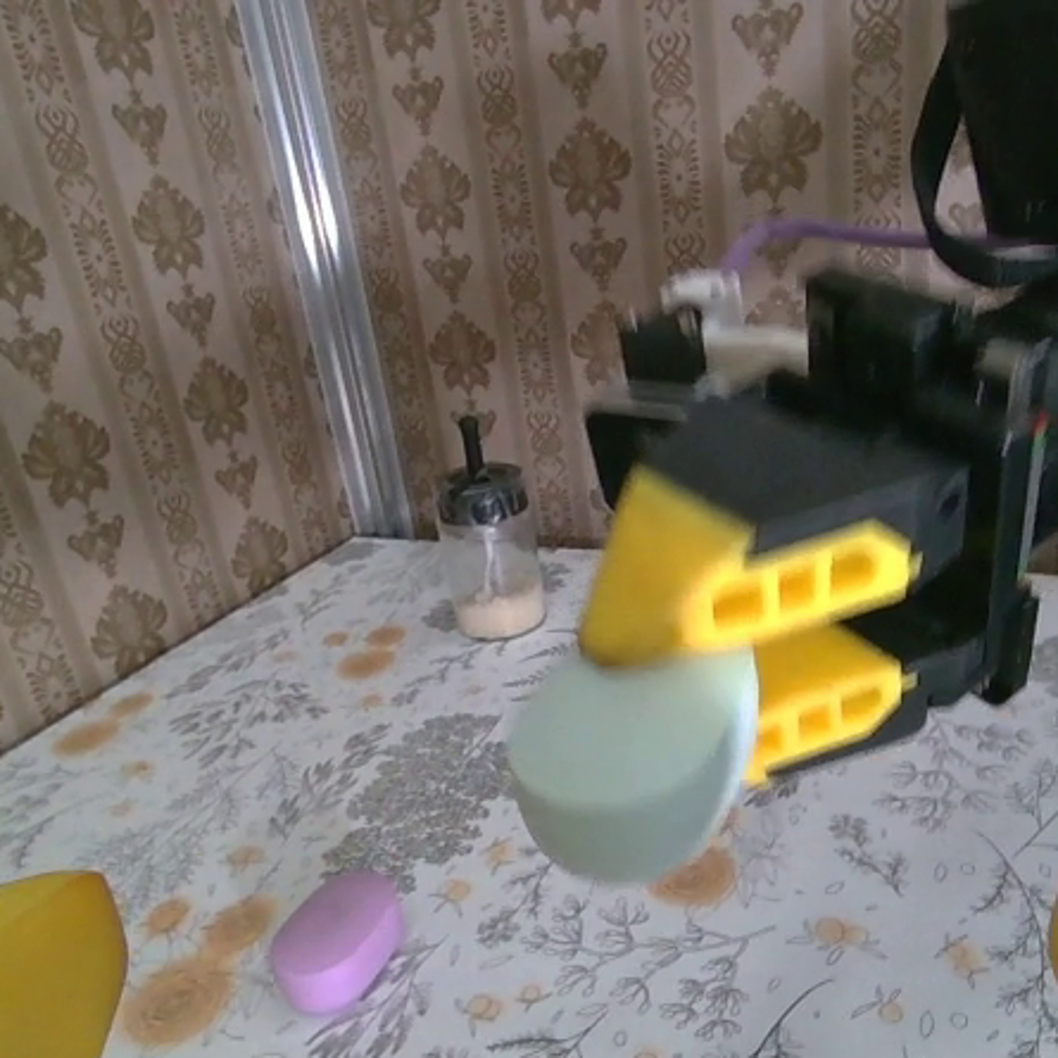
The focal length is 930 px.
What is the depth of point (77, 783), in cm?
54.2
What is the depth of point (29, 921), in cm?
8.0
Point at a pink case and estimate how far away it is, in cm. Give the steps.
Pixel: (329, 952)
Endpoints: (302, 902), (376, 976)
Size in the image = √((376 − 302)² + (976 − 902)²) = 105 px
Actual size ≈ 4.4 cm
Distance from the camera = focal length × actual size ÷ size in the image = 930 × 4.4 ÷ 105 = 39.0 cm
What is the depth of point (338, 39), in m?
0.75
